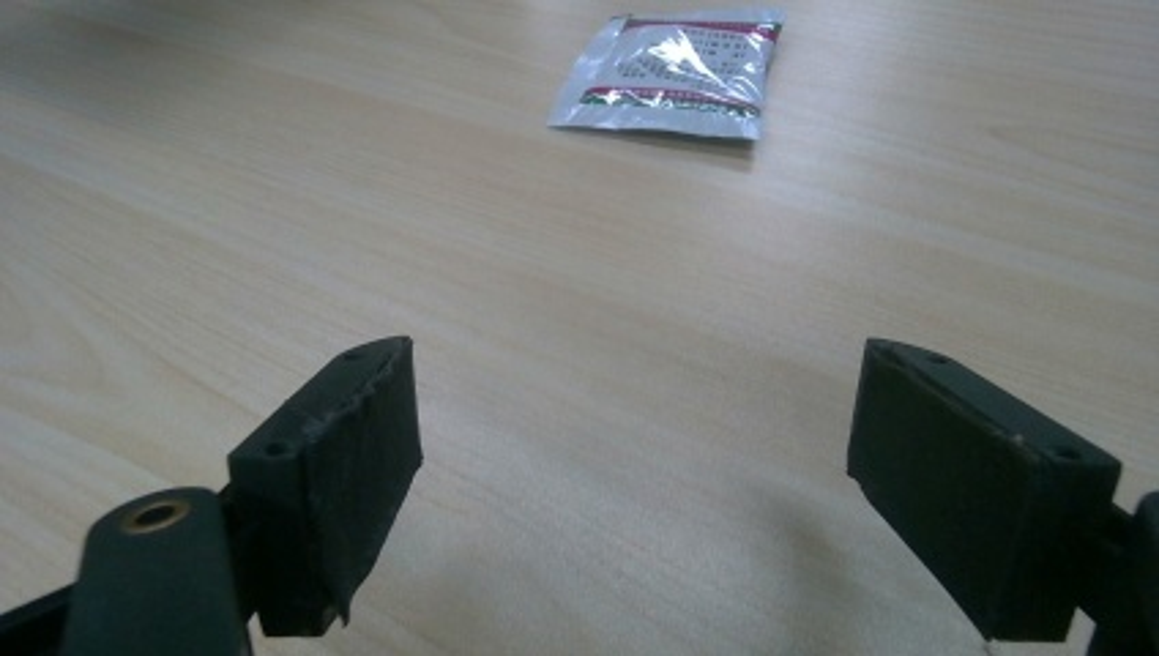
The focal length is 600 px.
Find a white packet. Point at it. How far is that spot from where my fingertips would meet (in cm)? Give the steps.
Where the fingertips would meet: pixel (625, 362), depth ≈ 11.2 cm
White packet: pixel (671, 69), depth ≈ 20.0 cm
Ahead = object depth − fingertip depth = 20.0 − 11.2 = 8.8 cm
Right of the fingertips ≈ 2.2 cm
Down from the fingertips ≈ -9.4 cm
Total distance = √(ahead² + right² + down²) = √(8.8² + 2.2² + (-9.4)²) = 13.1 cm
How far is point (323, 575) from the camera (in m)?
0.07
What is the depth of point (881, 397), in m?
0.08
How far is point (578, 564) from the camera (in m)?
0.11
